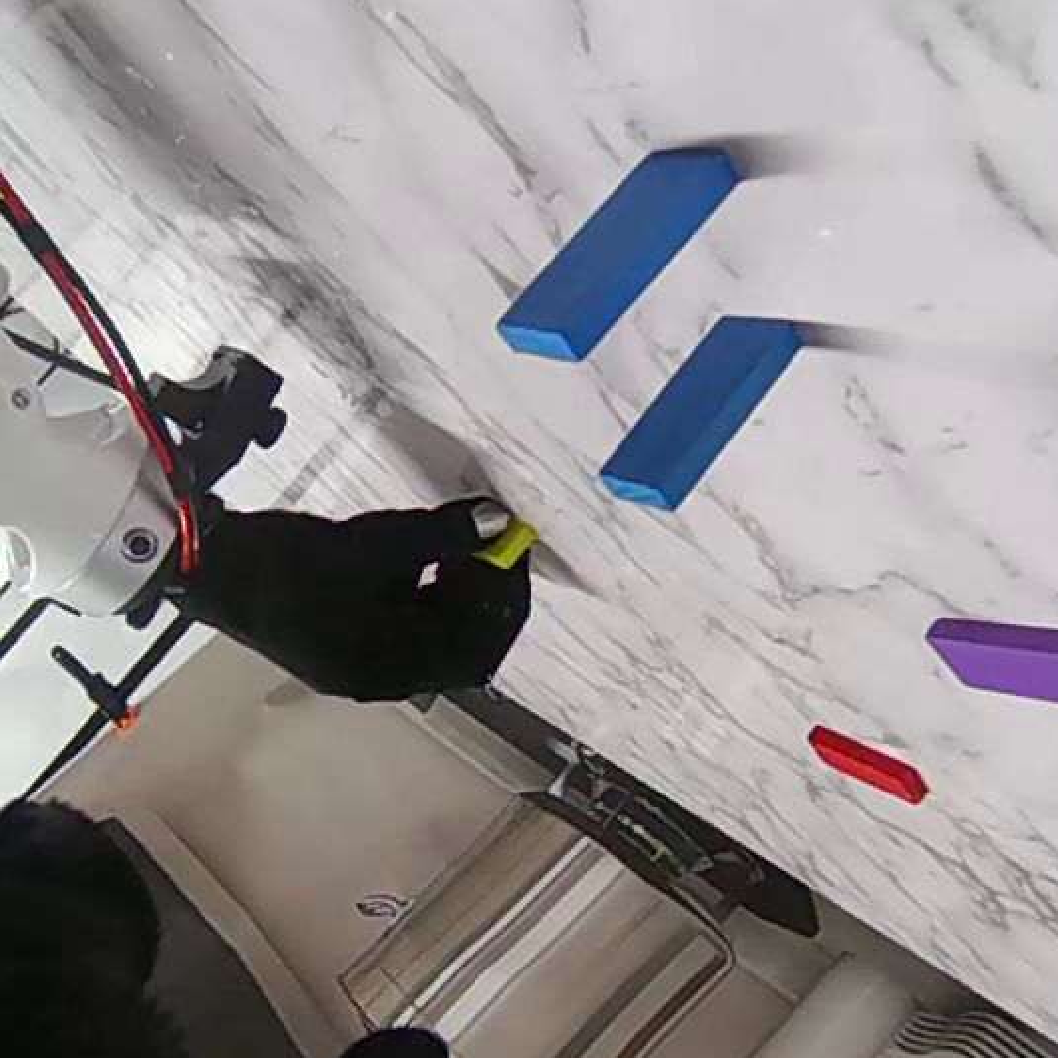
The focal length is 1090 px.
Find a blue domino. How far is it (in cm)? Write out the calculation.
Pixel: (679, 183)
Edges: (528, 353), (712, 147)
Size in pixels = √((712 − 528)² + (353 − 147)²) = 276 px
Real size ≈ 4.6 cm
Depth = focal length × real size / size in pixels = 1090 × 4.6 / 276 = 18.2 cm
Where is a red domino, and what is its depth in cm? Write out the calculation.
Pixel: (848, 754)
Edges: (811, 738), (928, 792)
Size in pixels = √((928 − 811)² + (792 − 738)²) = 129 px
Real size ≈ 4.5 cm
Depth = focal length × real size / size in pixels = 1090 × 4.5 / 129 = 38.0 cm
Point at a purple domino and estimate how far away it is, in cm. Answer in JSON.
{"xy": [1007, 661], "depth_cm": 25.3}
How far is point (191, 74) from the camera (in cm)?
30.1
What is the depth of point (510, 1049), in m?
0.823
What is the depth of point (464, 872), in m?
0.948
